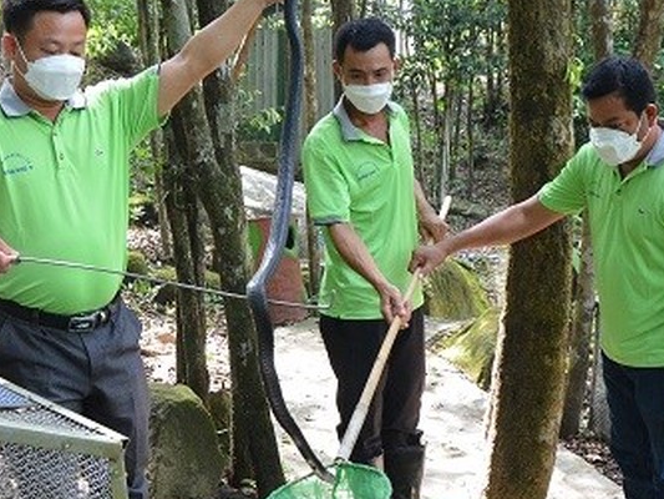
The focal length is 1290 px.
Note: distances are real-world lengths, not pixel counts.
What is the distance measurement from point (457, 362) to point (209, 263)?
2.06 m

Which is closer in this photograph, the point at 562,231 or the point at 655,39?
the point at 562,231

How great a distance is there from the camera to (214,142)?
4.56m

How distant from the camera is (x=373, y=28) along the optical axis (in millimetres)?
4230

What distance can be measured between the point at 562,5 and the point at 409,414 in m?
1.53

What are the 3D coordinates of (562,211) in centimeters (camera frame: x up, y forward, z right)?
(13, 436, 78)

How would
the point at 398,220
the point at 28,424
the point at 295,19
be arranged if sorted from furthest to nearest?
the point at 398,220
the point at 295,19
the point at 28,424

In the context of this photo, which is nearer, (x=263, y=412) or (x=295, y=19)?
(x=295, y=19)

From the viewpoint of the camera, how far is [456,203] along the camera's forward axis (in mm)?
15046

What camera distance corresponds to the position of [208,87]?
14.9 ft

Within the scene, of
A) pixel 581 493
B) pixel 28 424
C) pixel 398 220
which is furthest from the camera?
pixel 581 493

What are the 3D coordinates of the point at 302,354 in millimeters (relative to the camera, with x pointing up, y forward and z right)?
(-683, 8354, -193)

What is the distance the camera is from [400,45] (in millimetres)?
14024

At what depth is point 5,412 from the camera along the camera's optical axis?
2.86m

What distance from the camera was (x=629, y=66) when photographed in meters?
4.01

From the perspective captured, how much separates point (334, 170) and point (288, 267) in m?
5.34

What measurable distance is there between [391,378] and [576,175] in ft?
3.14

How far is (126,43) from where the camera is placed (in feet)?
45.7

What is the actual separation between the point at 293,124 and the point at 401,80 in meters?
10.7

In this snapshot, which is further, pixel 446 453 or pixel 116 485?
pixel 446 453

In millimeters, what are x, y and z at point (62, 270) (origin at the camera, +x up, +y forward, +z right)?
(-54, 3301, -682)

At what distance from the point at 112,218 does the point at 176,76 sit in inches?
16.6

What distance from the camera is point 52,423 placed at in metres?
2.88
